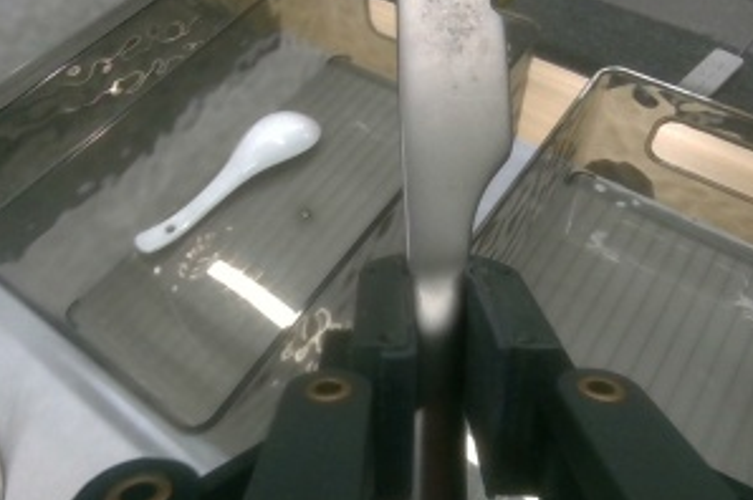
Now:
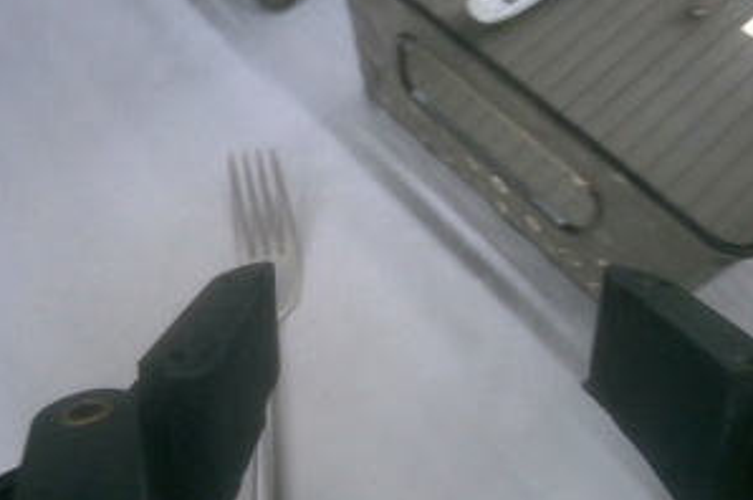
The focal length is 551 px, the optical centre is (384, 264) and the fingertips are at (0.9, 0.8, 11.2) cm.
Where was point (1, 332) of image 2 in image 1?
out of view
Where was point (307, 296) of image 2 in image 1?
out of view
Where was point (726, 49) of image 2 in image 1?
[327, 238]
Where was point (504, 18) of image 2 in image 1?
[164, 245]
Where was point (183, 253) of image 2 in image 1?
out of view
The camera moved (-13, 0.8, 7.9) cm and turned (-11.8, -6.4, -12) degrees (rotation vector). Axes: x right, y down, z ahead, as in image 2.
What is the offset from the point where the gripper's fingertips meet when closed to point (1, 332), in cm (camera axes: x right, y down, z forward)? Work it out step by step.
Same point in image 1: out of view, so can't triangulate
Depth by eye ≈ 21.4 cm
Right of the camera ≈ -15.1 cm
Down from the camera ≈ 2.7 cm
From the fingertips = (right, down, depth) - fingertips = (-15.1, 2.7, 21.4) - (0.9, 0.8, 11.2) = (-16.0, 1.9, 10.2) cm
Would closing now pinch that exact spot? no
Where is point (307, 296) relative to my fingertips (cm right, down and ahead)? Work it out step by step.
Same point in image 1: out of view, so can't triangulate
Depth by eye ≈ 20.9 cm
Right of the camera = (x - centre x) · depth / focal length = (307 - 384) · 20.9 / 551 = -2.9 cm
Down from the camera = (y - centre y) · depth / focal length = (296 - 264) · 20.9 / 551 = 1.2 cm
From the fingertips = (right, down, depth) - fingertips = (-2.9, 1.2, 20.9) - (0.9, 0.8, 11.2) = (-3.8, 0.4, 9.7) cm
Would closing now pinch that exact spot? no
